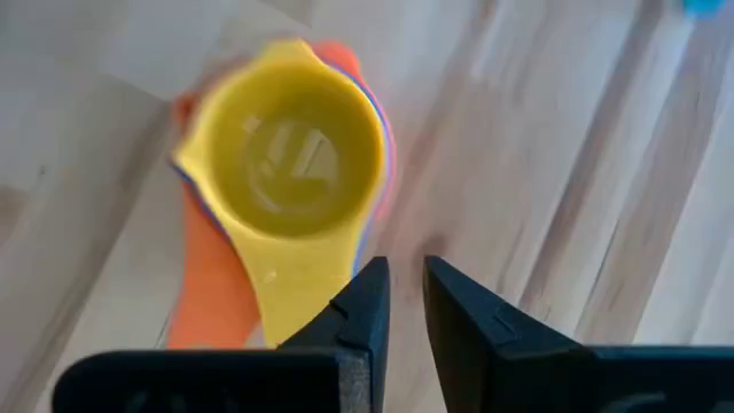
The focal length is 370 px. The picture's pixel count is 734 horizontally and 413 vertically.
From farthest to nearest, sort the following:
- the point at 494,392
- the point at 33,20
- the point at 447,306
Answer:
the point at 33,20
the point at 447,306
the point at 494,392

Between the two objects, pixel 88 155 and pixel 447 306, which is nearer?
pixel 447 306

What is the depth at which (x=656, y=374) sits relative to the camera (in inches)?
1.35

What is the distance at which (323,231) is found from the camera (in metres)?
0.15

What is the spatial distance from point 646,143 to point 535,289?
12.4 centimetres

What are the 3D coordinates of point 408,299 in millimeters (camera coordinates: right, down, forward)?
(20, 53, 215)

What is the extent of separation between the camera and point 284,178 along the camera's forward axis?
0.19 m

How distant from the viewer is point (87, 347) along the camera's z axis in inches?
7.27

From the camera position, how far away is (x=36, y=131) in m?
0.18

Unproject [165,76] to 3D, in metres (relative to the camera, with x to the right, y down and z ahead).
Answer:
(-0.107, -0.068, 0.190)

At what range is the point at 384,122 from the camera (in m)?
0.21

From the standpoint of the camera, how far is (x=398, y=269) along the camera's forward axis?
0.21 meters

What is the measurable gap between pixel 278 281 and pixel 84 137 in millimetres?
132

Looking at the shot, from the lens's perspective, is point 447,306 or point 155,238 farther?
point 155,238

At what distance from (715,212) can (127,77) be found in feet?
1.23

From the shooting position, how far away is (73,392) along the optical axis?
0.115 feet

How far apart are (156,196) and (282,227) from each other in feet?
0.27

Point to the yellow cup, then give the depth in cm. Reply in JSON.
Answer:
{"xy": [287, 172], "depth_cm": 19.0}
